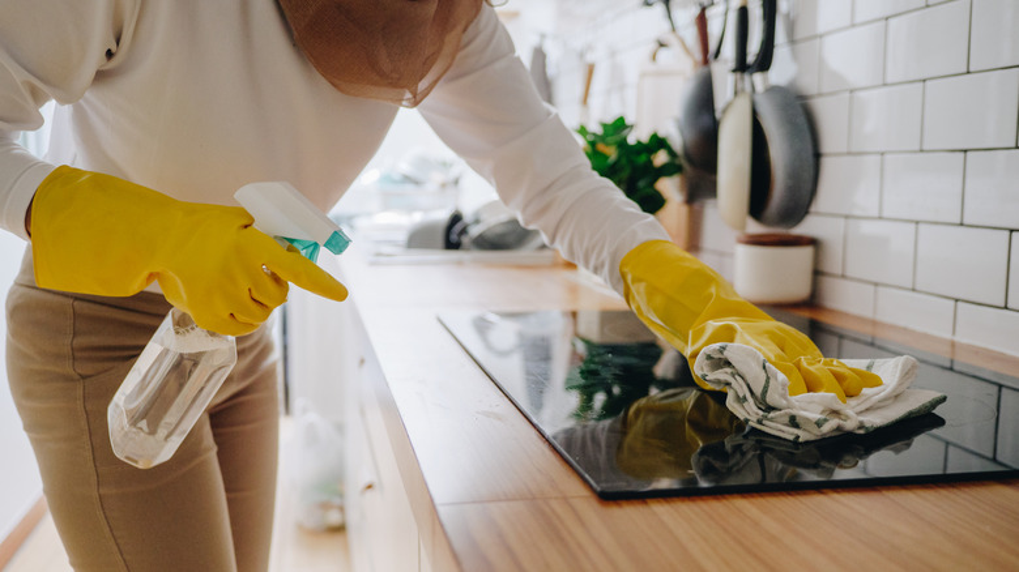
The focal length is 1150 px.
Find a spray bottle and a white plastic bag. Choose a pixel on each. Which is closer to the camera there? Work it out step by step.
Spray bottle: at (199, 350), depth ~ 95.8 cm
White plastic bag: at (316, 470), depth ~ 213.9 cm
Compare the depths: 95.8 < 213.9
Closer to the camera: spray bottle
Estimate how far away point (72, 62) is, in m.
0.89
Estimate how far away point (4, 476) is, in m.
1.97
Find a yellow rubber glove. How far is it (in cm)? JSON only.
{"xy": [163, 250], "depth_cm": 84.8}
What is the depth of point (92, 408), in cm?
98.8
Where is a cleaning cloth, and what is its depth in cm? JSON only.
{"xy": [811, 409], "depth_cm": 87.3}
